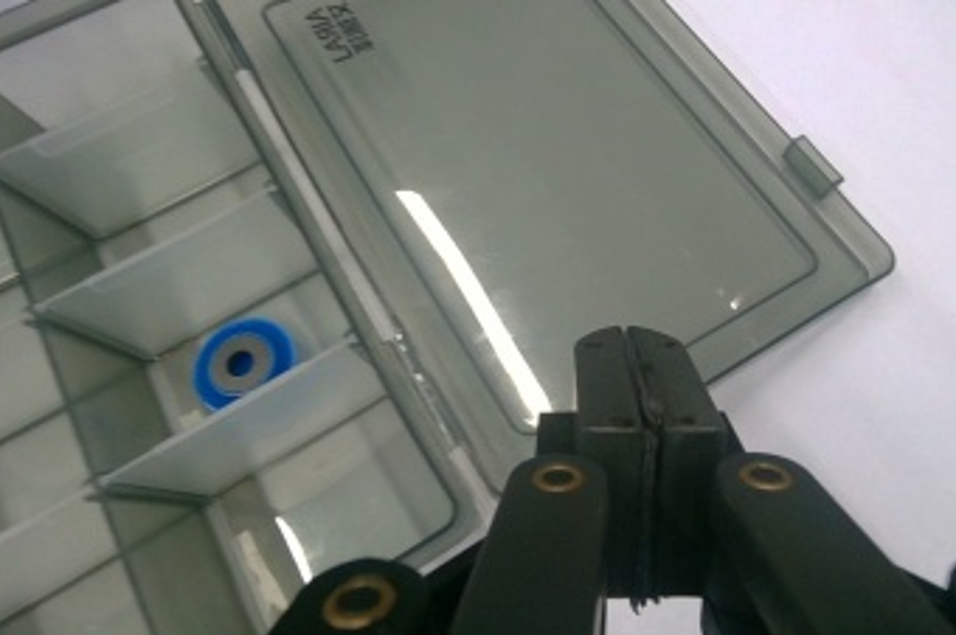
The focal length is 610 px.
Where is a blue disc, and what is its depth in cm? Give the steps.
Pixel: (246, 355)
Endpoints: (194, 382), (285, 331)
Apparent size = √((285 − 194)² + (382 − 331)²) = 104 px
True size ≈ 2.9 cm
Depth = focal length × true size / apparent size = 610 × 2.9 / 104 = 17.0 cm
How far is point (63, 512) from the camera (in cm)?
13.3
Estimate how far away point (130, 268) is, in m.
0.15
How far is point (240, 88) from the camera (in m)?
0.17
